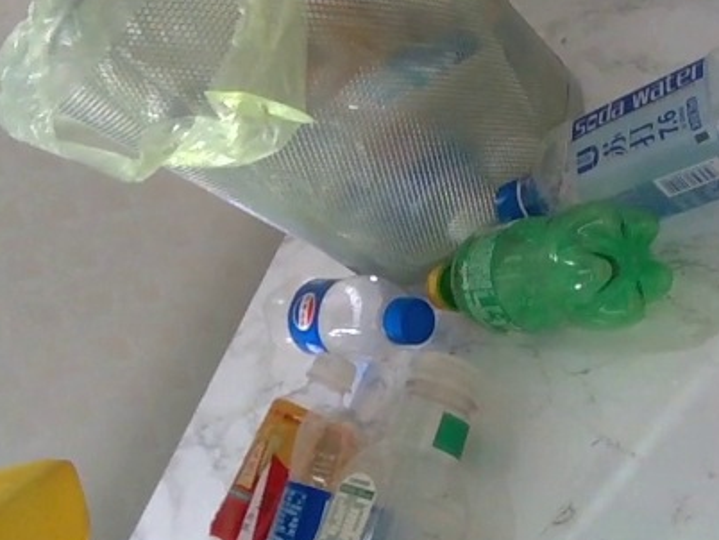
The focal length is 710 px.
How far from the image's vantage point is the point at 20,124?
34.6cm

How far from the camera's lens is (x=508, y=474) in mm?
357

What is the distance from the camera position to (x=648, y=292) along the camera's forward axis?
31.0 cm

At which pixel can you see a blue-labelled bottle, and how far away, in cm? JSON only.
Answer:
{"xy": [660, 145], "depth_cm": 30.9}

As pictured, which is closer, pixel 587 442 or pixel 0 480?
pixel 0 480

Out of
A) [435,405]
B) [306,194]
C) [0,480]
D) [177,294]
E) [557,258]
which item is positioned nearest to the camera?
[0,480]

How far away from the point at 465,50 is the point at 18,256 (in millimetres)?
495

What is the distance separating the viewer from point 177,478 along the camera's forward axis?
2.154ft

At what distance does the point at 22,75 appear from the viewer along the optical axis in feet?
1.101

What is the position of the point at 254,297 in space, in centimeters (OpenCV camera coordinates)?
(-10.5, 2.7, 73.5)

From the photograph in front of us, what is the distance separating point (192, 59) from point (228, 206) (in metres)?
0.479

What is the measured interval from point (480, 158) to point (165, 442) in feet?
1.655

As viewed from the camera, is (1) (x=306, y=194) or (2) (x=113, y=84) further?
(1) (x=306, y=194)

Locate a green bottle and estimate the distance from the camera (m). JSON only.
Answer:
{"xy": [562, 274], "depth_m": 0.319}

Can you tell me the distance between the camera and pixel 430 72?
376 millimetres

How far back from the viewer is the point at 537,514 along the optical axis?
1.086 feet

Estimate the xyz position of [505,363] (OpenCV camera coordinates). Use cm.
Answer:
(8.3, 5.3, 39.9)

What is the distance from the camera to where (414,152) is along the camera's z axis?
39.1 cm

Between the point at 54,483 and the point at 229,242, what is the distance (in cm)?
72.2
